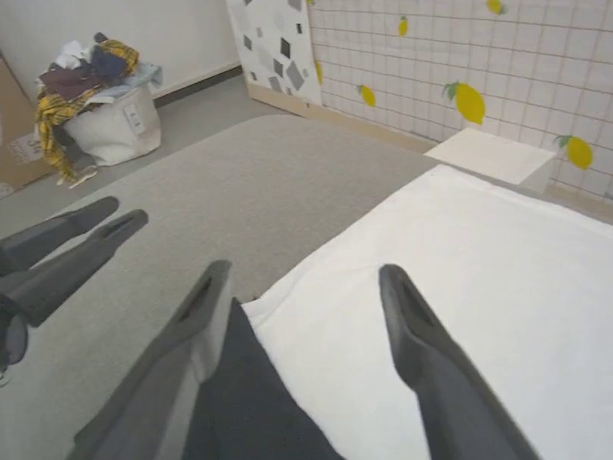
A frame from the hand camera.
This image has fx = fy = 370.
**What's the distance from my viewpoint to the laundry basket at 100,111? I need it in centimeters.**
Approximately 128.8 cm.

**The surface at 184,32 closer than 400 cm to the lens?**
Yes.

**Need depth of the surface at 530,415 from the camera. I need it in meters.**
Approximately 0.209 m.

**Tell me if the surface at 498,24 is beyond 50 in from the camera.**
No.

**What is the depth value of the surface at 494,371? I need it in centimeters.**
Approximately 23.1 cm.

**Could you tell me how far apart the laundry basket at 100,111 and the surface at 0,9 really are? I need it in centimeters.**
Approximately 55.3 cm.

